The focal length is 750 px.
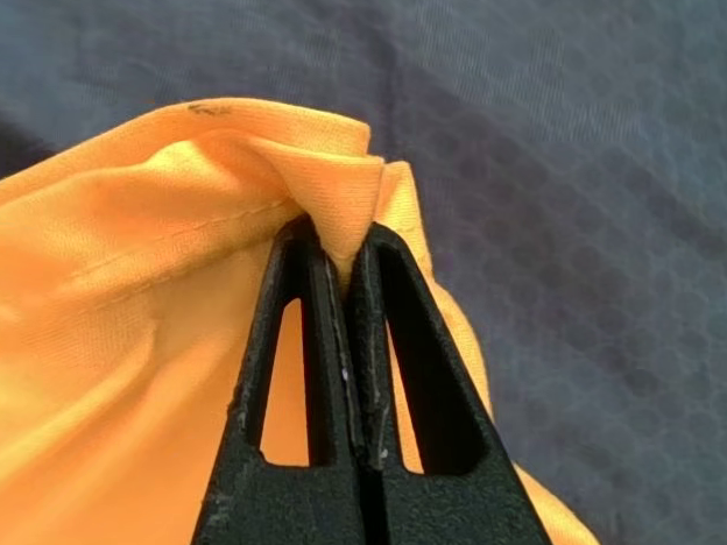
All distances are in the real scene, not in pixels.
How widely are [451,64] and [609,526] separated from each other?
0.113 metres

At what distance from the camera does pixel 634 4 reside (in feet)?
0.620

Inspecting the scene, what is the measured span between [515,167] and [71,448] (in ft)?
0.377

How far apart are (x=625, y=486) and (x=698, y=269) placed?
0.178 feet

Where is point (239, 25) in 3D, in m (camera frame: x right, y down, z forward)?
(-0.027, -0.054, 0.162)

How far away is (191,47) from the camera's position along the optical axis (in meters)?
0.159

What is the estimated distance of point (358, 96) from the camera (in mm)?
169

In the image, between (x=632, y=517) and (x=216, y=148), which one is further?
(x=632, y=517)

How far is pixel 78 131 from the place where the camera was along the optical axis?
15.2 centimetres

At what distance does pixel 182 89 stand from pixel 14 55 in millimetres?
35

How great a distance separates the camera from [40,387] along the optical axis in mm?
140

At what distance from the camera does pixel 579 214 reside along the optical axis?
0.600ft

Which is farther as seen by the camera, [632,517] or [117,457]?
[632,517]

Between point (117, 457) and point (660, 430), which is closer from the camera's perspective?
point (117, 457)

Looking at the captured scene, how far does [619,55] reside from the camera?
18.7 cm

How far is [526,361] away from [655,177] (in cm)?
5.5

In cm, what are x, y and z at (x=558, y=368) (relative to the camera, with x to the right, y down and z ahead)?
(4.4, 2.2, 18.0)

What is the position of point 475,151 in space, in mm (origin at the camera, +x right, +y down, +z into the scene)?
(25, -28, 176)

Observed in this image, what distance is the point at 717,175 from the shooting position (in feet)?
0.633

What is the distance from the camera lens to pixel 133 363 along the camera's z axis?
14.1cm

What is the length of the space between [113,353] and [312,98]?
2.77 inches
